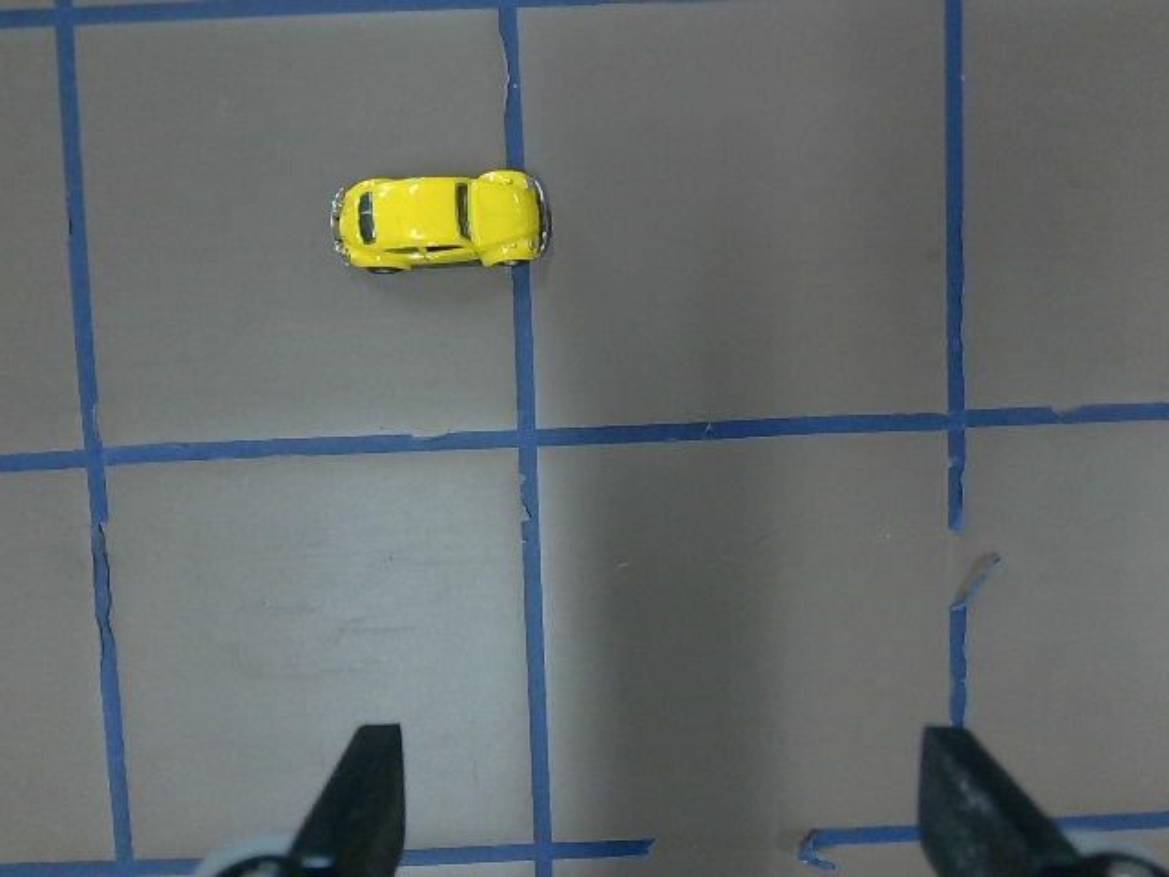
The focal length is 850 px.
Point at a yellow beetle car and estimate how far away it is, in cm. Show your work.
Position in the image: (421, 220)
Edges: (331, 228), (548, 215)
Apparent size = sqrt((548 - 331)**2 + (228 - 215)**2) = 217 px
Actual size ~ 11.5 cm
Depth = focal length * actual size / apparent size = 850 * 11.5 / 217 = 45.0 cm
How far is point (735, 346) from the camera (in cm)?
47.3
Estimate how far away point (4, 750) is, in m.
0.48
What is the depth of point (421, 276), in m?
0.47
